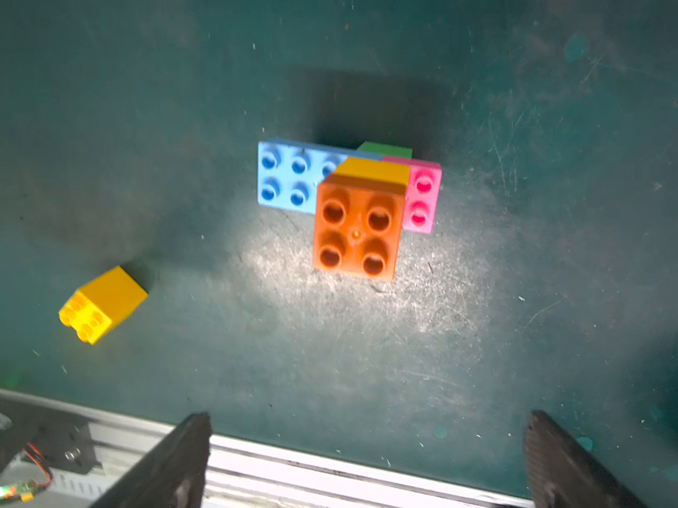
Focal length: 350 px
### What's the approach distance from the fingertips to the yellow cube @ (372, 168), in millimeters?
88

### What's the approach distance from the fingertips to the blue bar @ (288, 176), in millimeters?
121

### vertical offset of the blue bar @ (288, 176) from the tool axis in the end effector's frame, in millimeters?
31 up

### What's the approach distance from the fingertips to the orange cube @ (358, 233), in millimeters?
54

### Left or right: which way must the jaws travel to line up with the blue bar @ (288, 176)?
left

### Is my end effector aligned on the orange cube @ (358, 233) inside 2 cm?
No.

